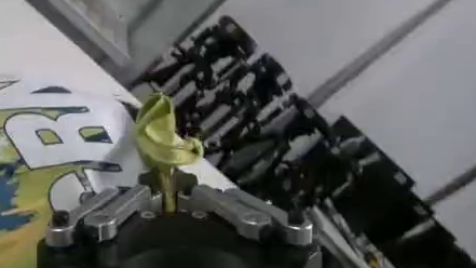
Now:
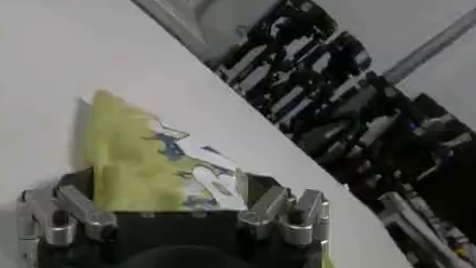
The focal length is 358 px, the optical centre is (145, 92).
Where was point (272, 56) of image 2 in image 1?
[200, 75]
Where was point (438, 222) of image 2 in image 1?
[354, 237]
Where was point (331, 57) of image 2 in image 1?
[256, 78]
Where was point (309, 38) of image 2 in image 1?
[232, 58]
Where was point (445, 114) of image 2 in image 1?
[360, 134]
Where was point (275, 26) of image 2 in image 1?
[204, 46]
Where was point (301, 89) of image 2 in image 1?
[228, 108]
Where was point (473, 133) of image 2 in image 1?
[381, 152]
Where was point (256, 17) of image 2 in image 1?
[178, 34]
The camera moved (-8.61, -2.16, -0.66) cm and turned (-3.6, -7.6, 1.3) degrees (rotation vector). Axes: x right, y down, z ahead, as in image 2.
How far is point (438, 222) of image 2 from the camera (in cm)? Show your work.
Match in image 1: (354, 237)
Lens distortion: small
Without the rotation = (354, 237) rotated by (3.6, 7.6, -1.3) degrees = (421, 218)
Shift in x = 421 - 438 = -17 px
Pixels from centre = 421 - 145 = 276 px
Depth = (focal length * move right - pixels from centre * move ahead) / shift = (358 * (-8.61) - 276 * (-0.66)) / (-17) = (-3082.38 - (-182.16)) / (-17) = -2900.22 / (-17) = 170.6 cm
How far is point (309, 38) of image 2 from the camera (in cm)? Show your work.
Match in image 1: (232, 58)
Lens distortion: small
Without the rotation = (232, 58) rotated by (3.6, 7.6, -1.3) degrees = (284, 31)
Shift in x = 284 - 309 = -25 px
Pixels from centre = 284 - 145 = 139 px
Depth = (focal length * move right - pixels from centre * move ahead) / shift = (358 * (-8.61) - 139 * (-0.66)) / (-25) = (-3082.38 - (-91.74)) / (-25) = -2990.64 / (-25) = 119.6 cm
